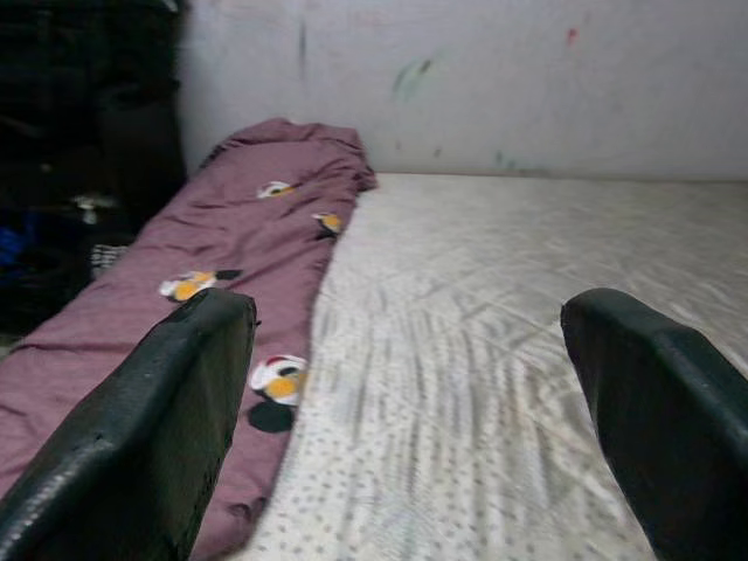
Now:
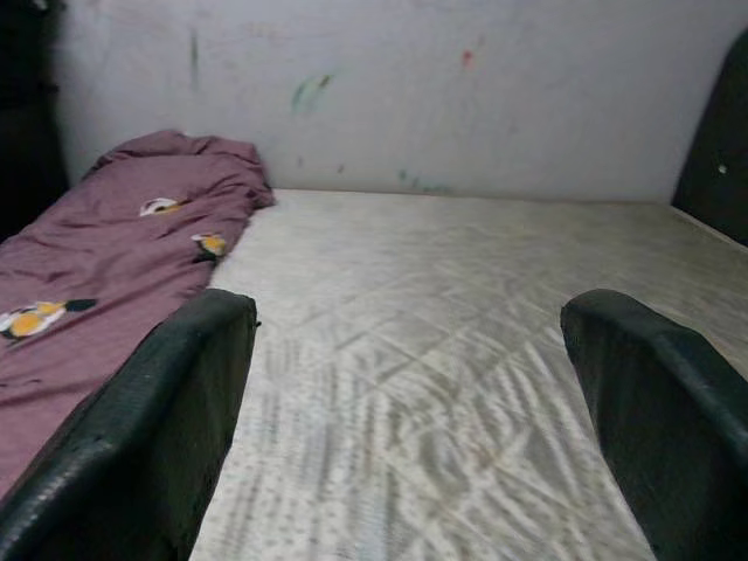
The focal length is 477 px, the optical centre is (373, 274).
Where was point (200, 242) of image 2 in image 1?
[321, 220]
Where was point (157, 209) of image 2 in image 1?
[273, 192]
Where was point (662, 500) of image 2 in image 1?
on the gripper
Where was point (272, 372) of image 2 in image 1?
[407, 337]
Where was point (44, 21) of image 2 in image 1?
[174, 22]
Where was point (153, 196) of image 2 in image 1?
[268, 180]
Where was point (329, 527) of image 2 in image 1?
[490, 472]
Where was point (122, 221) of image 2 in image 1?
[245, 202]
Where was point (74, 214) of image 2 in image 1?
[203, 196]
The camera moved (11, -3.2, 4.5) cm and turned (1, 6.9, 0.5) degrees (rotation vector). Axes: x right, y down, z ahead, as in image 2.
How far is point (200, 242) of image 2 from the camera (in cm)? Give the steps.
Same point in image 1: (321, 220)
Lens distortion: small
With the camera's turn undone = (321, 220) rotated by (-1, -6.9, -0.5) degrees = (262, 228)
Disparity in x = 262 - 200 = 62 px
Pixels from centre = 262 - 373 = -111 px
Depth = (focal length * move right - pixels from centre * move ahead) / disparity = (477 * 11 - (-111) * 4.5) / 62 = (5247 - (-499.5)) / 62 = 5746.5 / 62 = 92.7 cm
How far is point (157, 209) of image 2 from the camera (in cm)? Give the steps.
Same point in image 1: (273, 192)
Lens distortion: small
With the camera's turn undone = (273, 192) rotated by (-1, -6.9, -0.5) degrees = (211, 199)
Disparity in x = 211 - 157 = 54 px
Pixels from centre = 211 - 373 = -162 px
Depth = (focal length * move right - pixels from centre * move ahead) / disparity = (477 * 11 - (-162) * 4.5) / 54 = (5247 - (-729)) / 54 = 5976 / 54 = 110.7 cm
